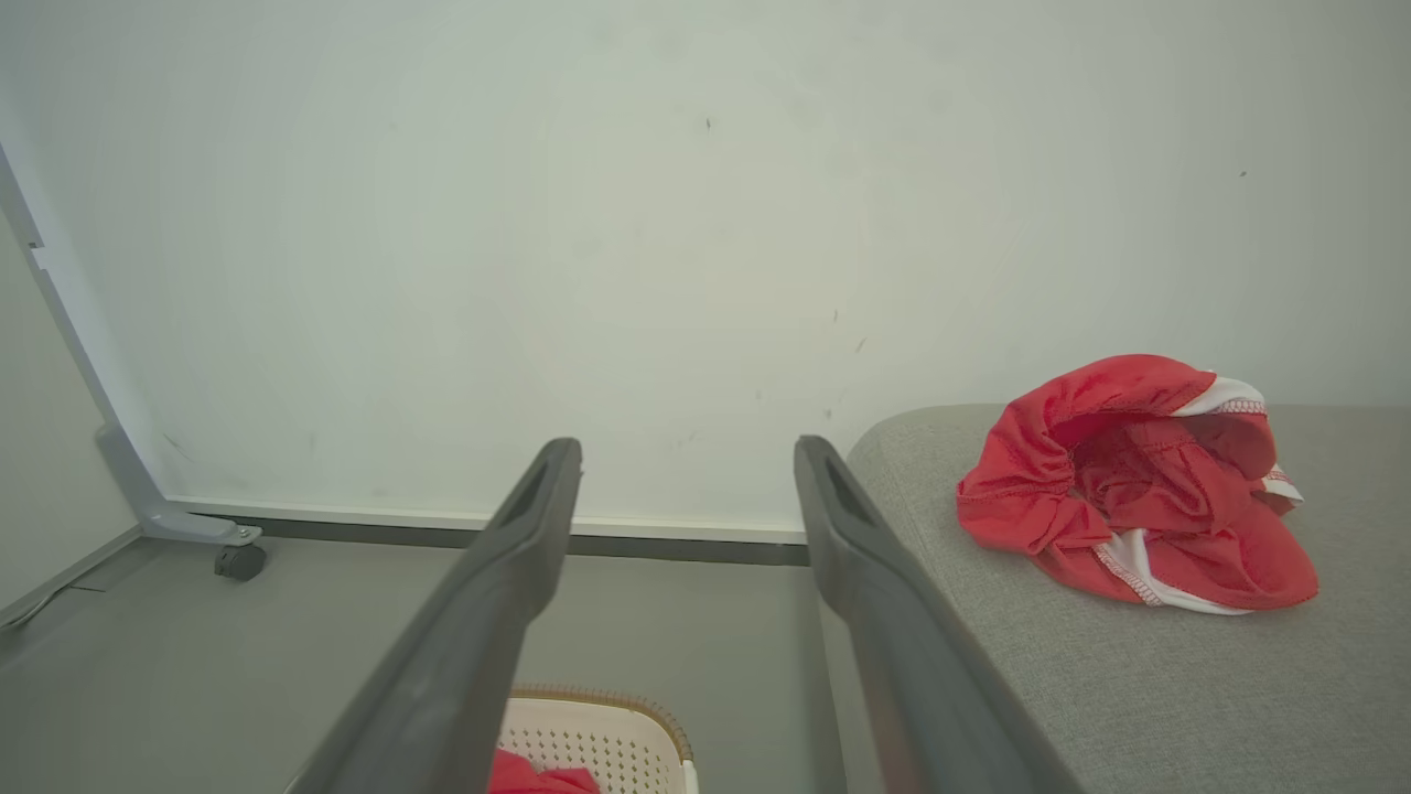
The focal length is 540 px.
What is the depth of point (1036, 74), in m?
0.502
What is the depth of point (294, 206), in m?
0.642
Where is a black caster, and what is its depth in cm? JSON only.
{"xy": [243, 558], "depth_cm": 78.5}
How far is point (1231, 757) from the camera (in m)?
0.209
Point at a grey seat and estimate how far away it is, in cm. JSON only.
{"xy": [1183, 701], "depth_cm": 23.3}
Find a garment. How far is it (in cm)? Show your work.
Pixel: (1129, 486)
Endpoints: (1128, 599), (1161, 358)
Size in pixels = √((1161 - 1128)² + (599 - 358)²) = 243 px
Physical size ≈ 13.2 cm
Depth = focal length × physical size / size in pixels = 540 × 13.2 / 243 = 29.3 cm
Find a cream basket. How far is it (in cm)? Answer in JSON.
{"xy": [600, 731], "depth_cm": 48.8}
